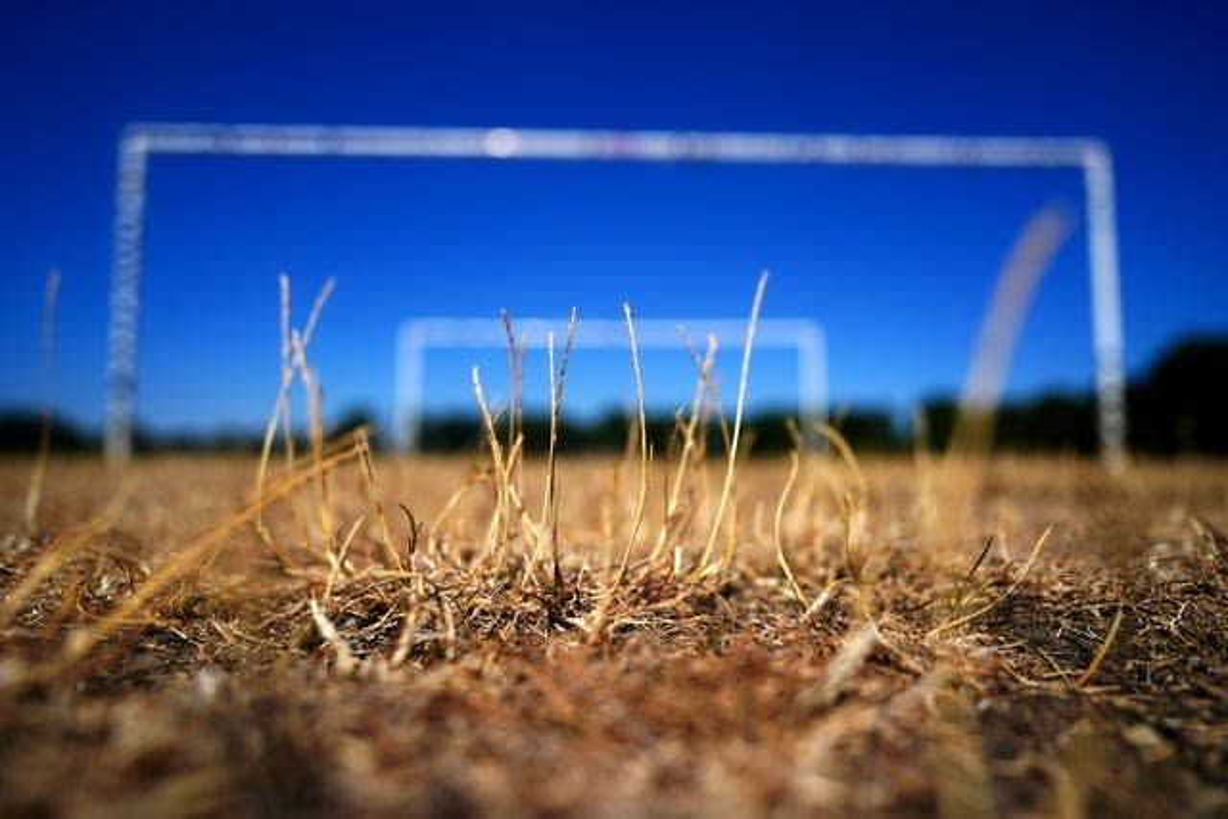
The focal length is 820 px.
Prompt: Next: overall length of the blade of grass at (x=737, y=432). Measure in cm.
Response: ~7.5 cm

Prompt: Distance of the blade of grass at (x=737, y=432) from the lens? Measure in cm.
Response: ~19.6 cm

